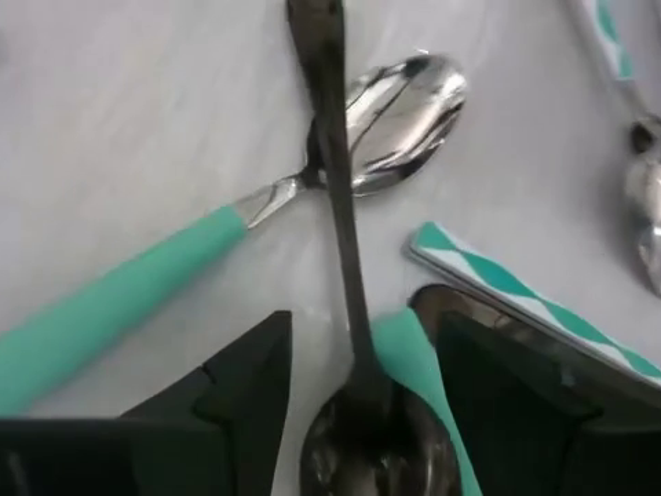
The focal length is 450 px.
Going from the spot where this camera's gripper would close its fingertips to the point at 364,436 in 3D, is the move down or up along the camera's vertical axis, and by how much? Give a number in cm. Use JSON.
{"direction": "down", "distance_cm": 3.2}

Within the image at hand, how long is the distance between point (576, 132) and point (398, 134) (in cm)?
7.6

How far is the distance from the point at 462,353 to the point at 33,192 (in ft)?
0.42

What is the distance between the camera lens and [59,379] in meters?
0.12

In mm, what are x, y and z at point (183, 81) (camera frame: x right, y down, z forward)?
(-49, -55, 146)

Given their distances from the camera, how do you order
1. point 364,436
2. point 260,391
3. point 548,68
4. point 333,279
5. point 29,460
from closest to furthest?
point 29,460
point 260,391
point 364,436
point 333,279
point 548,68

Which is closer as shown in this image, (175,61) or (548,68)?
(175,61)

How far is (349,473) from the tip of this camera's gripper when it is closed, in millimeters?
42

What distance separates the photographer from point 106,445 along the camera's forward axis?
34 millimetres

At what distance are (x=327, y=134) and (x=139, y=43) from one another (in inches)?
2.81

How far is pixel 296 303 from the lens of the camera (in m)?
0.14

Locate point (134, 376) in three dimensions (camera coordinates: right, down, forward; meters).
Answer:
(-0.057, 0.037, 0.126)

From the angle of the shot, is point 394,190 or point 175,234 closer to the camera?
point 175,234

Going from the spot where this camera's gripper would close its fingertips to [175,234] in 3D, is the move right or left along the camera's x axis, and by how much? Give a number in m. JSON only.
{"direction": "left", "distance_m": 0.052}

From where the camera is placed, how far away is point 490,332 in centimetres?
9.1

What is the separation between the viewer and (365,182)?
0.14 metres

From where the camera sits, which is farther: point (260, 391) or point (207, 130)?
point (207, 130)

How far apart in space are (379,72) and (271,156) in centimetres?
4.4

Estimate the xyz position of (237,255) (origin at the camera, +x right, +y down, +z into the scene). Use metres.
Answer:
(-0.029, 0.002, 0.137)

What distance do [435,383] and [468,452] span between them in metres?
0.04

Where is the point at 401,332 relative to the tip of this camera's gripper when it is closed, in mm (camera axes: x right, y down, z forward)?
(12, 5, 18)

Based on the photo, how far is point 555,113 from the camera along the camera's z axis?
0.17m

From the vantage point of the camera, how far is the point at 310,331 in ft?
0.45

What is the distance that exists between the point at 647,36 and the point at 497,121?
0.259ft

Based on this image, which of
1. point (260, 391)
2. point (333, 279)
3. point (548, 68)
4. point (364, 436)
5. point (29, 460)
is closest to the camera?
point (29, 460)

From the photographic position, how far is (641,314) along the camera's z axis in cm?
15.6

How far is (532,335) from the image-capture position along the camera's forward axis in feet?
0.46
